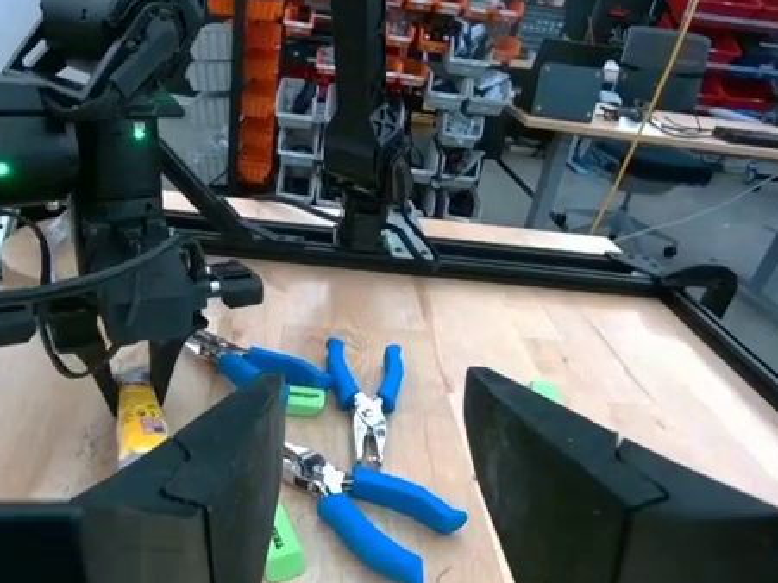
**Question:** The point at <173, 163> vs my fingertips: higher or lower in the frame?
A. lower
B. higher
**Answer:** B

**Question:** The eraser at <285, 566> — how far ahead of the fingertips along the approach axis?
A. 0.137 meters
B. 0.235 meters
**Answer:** A

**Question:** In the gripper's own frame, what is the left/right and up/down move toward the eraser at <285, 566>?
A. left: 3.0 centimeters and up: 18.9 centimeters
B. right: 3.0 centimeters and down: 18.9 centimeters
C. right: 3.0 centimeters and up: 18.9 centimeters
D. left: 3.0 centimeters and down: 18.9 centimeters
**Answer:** D

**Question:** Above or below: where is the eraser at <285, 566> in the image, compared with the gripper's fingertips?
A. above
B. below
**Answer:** B

